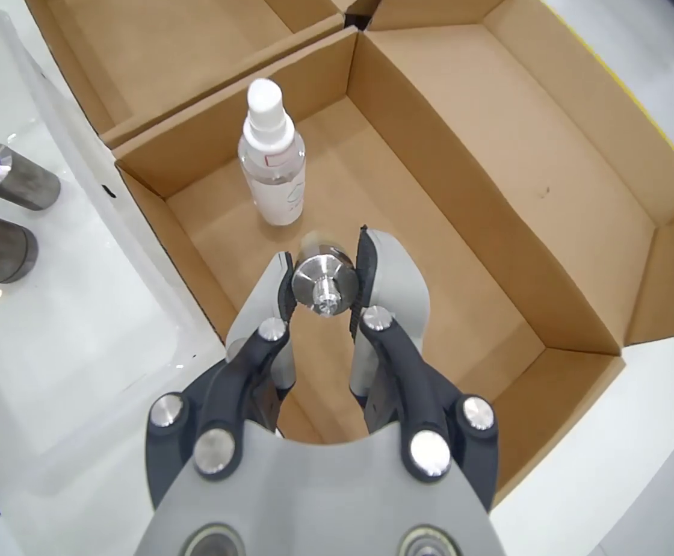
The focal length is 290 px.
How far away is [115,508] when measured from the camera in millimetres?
217

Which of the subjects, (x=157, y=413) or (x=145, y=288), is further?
(x=145, y=288)

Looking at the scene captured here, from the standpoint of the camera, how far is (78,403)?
224mm

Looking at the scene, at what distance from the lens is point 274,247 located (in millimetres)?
249

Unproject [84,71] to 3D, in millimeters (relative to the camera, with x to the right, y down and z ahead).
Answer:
(-251, -203, 249)

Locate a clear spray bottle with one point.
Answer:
(272, 159)

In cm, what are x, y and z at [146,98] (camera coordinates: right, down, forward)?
(-18.3, -17.1, 25.3)

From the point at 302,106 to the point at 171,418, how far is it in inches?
10.23

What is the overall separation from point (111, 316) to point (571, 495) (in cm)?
42.9

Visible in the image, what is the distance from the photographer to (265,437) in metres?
0.06

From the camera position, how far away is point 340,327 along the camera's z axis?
247mm

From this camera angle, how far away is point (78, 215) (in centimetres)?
23.9

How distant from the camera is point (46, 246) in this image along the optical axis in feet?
0.77

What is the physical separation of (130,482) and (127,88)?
0.34m

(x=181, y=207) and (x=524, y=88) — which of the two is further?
(x=524, y=88)

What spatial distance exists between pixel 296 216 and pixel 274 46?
0.430 feet

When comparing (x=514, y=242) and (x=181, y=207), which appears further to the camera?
(x=181, y=207)

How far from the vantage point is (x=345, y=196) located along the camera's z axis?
0.26 m
